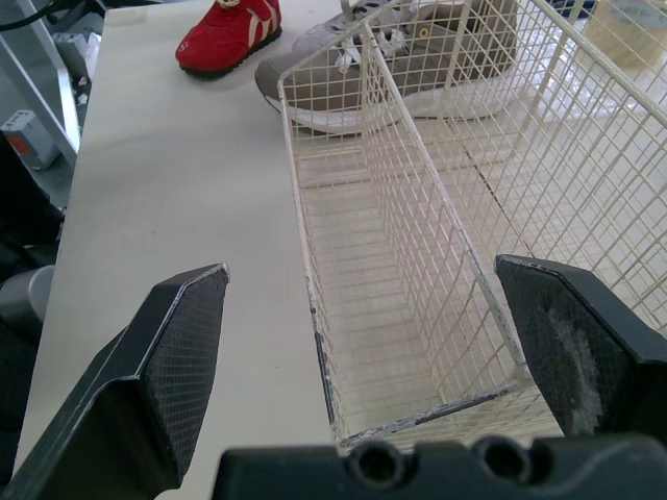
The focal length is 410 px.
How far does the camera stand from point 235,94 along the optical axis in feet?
1.486

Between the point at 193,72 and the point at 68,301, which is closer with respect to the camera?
the point at 68,301

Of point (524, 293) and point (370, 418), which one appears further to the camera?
point (370, 418)

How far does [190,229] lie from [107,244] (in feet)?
0.221

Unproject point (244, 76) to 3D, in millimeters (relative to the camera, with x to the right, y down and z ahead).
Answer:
(-106, -200, 473)

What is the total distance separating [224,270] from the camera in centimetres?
10.2

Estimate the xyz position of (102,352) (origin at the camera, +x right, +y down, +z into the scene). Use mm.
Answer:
(-36, 16, 63)

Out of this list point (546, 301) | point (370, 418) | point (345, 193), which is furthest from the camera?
point (345, 193)

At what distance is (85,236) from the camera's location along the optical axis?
0.340 m

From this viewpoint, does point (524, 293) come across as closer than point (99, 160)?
Yes

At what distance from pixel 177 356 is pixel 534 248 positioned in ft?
1.005

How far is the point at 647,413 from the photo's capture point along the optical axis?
6.1cm

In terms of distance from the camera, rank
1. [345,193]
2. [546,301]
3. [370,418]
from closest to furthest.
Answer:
[546,301] < [370,418] < [345,193]

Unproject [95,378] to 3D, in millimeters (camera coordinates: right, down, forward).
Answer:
(-35, 19, 58)

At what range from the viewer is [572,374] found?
72 millimetres

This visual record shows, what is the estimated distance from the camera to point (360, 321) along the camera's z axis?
296 mm

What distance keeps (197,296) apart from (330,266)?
0.245 m

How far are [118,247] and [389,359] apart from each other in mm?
235

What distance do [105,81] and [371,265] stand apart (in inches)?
15.45

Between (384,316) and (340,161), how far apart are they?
16.3 cm

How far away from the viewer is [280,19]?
0.513 meters

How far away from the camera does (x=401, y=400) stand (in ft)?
0.859

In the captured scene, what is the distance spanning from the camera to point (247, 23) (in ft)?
1.549
